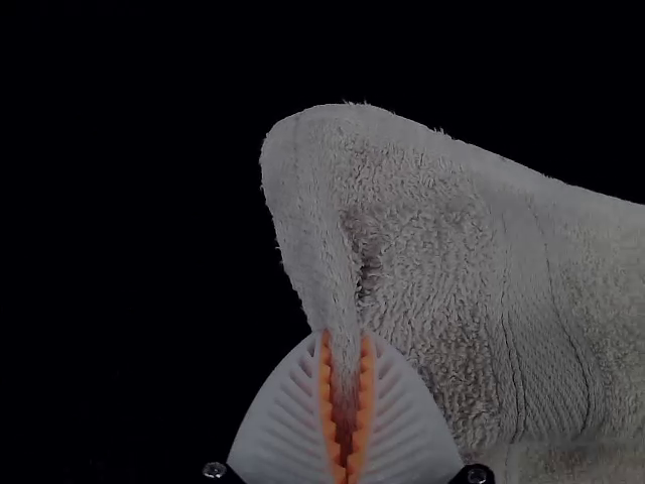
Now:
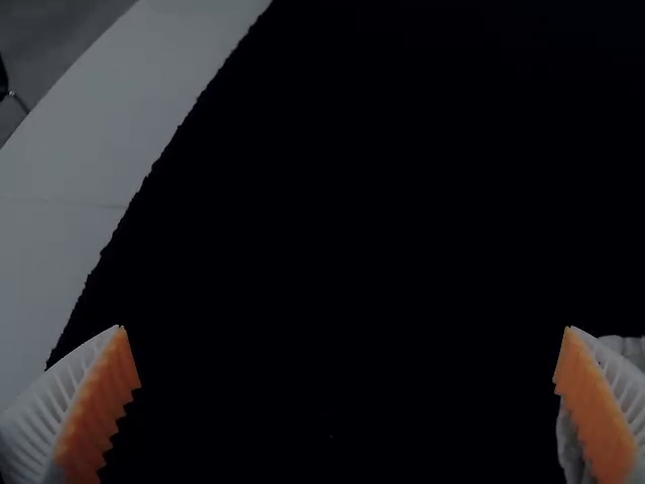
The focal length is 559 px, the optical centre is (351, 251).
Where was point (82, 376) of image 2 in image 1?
on the gripper
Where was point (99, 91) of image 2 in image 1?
out of view
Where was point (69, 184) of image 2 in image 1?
out of view
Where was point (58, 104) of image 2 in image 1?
out of view
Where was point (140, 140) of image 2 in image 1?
out of view
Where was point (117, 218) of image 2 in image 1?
out of view
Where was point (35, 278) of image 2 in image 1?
out of view
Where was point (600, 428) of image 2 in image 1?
on the gripper
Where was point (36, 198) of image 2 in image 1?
out of view
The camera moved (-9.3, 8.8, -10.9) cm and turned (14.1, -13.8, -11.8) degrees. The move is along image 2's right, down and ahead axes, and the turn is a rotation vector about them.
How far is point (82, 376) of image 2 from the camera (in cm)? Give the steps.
In image 1: it moves with the camera, so can't triangulate
Estimated depth: about 10.1 cm
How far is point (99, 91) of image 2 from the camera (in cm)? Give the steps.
In image 1: out of view, so can't triangulate
Estimated depth: about 44.1 cm
